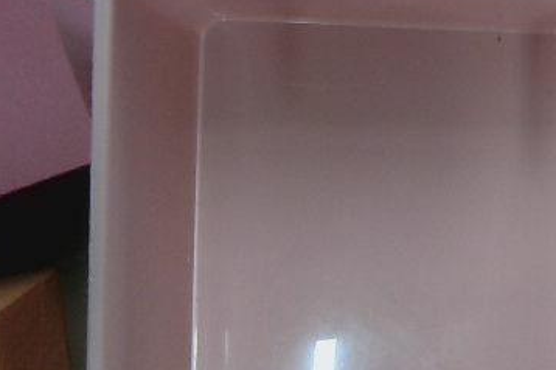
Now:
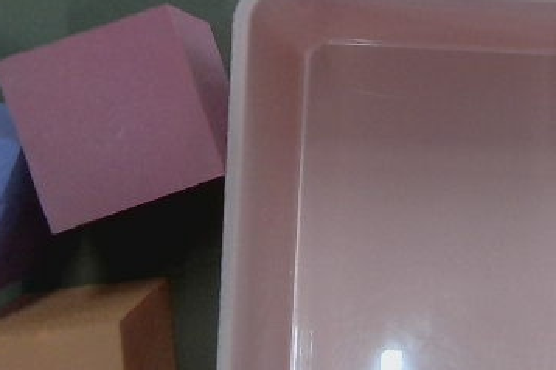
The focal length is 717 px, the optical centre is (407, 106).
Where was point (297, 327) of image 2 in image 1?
[197, 318]
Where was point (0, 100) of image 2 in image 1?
out of view
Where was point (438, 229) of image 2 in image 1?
[344, 211]
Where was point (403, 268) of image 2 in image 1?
[308, 252]
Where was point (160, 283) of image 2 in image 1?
[47, 276]
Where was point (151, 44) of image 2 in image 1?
[19, 19]
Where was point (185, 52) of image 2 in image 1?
[57, 27]
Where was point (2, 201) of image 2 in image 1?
out of view
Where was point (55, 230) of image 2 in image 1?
out of view
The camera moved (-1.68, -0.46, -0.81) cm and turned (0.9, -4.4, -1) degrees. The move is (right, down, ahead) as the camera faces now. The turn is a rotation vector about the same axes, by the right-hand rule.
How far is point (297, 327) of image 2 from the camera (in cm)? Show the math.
Match in image 1: (197, 318)
Lens distortion: small
Without the rotation = (197, 318) rotated by (-0.9, 4.4, 1) degrees = (251, 323)
Shift in x = 251 - 297 = -46 px
Pixels from centre = 251 - 407 = -156 px
Depth = (focal length * move right - pixels from centre * move ahead) / shift = (717 * (-1.68) - (-156) * (-0.81)) / (-46) = (-1204.56 - 126.36) / (-46) = -1330.92 / (-46) = 28.9 cm
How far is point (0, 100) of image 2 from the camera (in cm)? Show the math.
Match in image 1: out of view, so can't triangulate
Depth ≈ 28.9 cm
